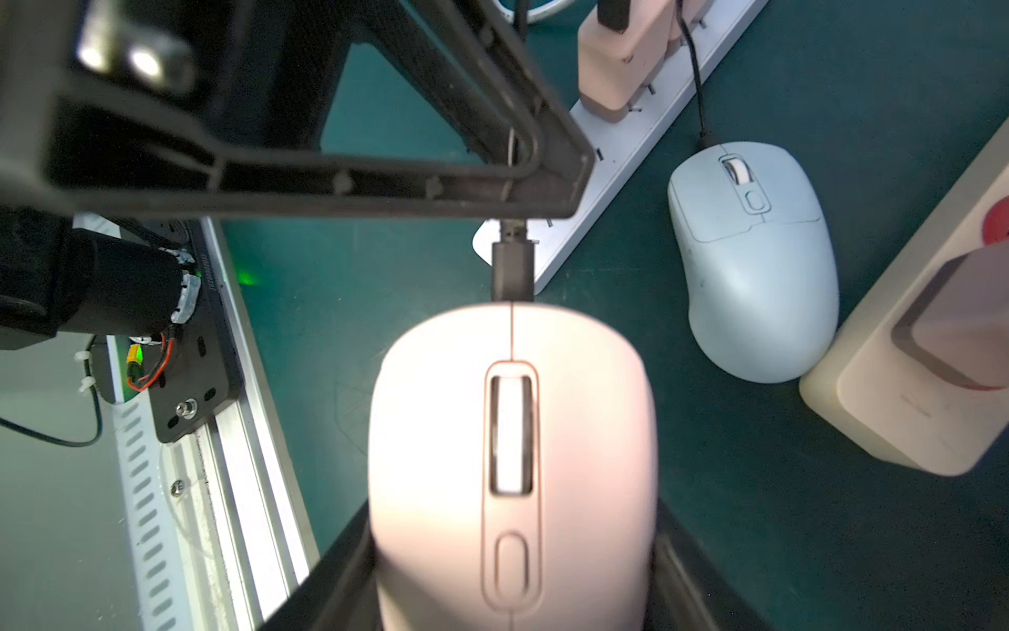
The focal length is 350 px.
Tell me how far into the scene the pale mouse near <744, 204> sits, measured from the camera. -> Its depth is about 16.2 centimeters.
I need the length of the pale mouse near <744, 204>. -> That's around 10.9 centimeters.
